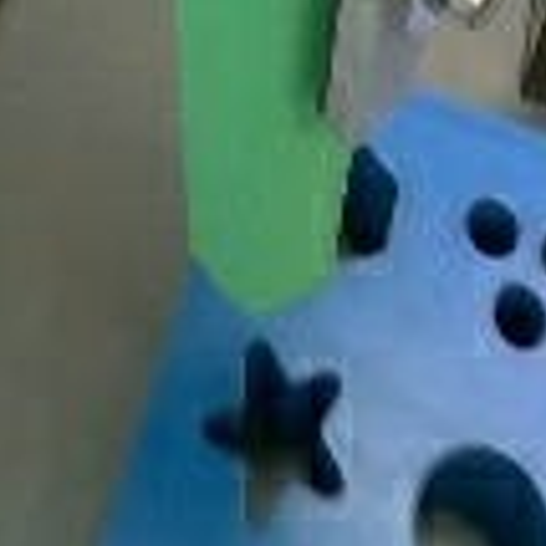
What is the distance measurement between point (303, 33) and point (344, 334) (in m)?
0.15

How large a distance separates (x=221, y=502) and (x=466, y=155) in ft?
0.43

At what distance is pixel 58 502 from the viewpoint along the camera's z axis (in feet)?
0.97

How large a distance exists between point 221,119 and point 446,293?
14.5cm

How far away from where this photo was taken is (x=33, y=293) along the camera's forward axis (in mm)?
324

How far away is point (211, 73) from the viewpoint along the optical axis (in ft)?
0.49

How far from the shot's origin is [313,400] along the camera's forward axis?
10.95 inches

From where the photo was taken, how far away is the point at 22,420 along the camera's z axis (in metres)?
0.30

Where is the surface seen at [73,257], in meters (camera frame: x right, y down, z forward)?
(-0.083, -0.005, 0.332)

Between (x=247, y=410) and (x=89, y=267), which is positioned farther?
(x=89, y=267)

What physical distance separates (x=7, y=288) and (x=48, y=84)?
8.1 cm

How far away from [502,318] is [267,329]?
0.09 meters

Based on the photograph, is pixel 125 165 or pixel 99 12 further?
pixel 99 12

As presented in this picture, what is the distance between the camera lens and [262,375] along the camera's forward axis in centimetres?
28.7

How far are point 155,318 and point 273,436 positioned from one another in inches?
2.36

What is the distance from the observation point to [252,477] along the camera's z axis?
299mm

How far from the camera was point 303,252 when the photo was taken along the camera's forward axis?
18.7 centimetres

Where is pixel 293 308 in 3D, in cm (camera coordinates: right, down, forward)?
(0.7, 0.9, 27.4)

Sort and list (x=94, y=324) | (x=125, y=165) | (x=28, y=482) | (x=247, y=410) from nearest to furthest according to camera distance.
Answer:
(x=247, y=410) < (x=28, y=482) < (x=94, y=324) < (x=125, y=165)

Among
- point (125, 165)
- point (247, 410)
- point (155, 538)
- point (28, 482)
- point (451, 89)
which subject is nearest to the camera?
point (155, 538)

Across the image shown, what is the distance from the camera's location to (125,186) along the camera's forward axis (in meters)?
0.34

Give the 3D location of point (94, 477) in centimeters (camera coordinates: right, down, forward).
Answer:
(-6.6, 5.6, 30.0)

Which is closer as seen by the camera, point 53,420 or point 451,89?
point 53,420
